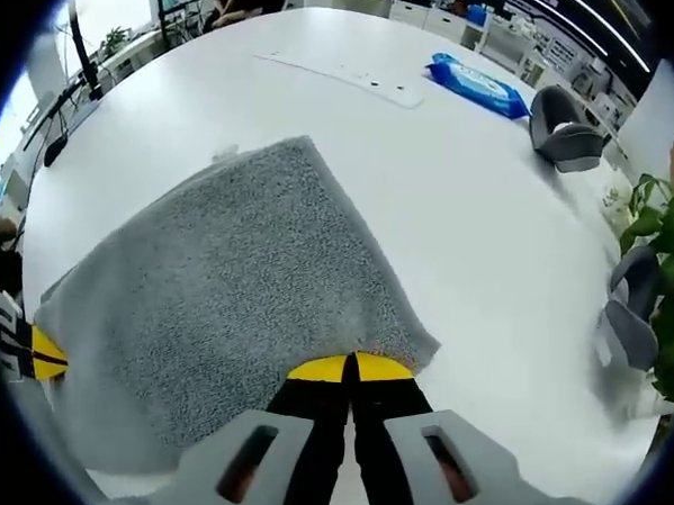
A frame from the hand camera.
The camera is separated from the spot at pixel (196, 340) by 4.2 inches.
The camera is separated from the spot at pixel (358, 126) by 8.0 inches.
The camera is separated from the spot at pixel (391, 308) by 4.7 inches.
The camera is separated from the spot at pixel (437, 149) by 7.8 inches.
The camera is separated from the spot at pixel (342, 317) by 4.6 inches.
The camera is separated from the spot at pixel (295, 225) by 5.3 inches.
